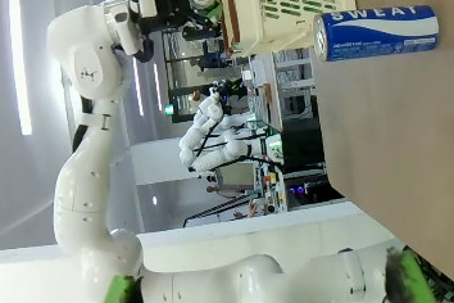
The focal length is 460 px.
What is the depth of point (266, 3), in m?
0.70
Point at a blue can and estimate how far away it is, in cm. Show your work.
Position in the image: (378, 34)
Edges: (374, 9), (379, 55)
Size in the image = sqrt((379 - 374)^2 + (55 - 9)^2) = 46 px
True size: about 4.9 cm
Distance from the camera = focal length * true size / size in the image = 460 * 4.9 / 46 = 49.0 cm
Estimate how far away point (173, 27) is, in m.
0.83
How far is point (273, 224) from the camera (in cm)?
187.3
